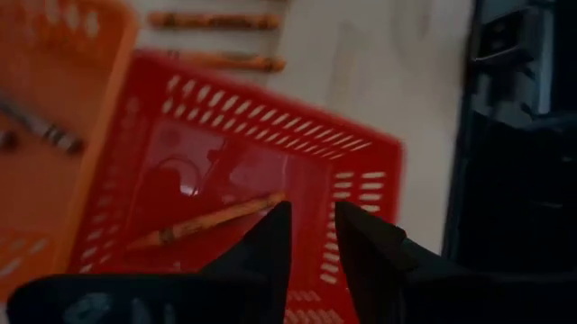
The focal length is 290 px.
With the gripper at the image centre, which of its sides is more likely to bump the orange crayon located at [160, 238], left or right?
left

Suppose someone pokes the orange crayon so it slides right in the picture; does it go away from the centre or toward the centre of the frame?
toward the centre

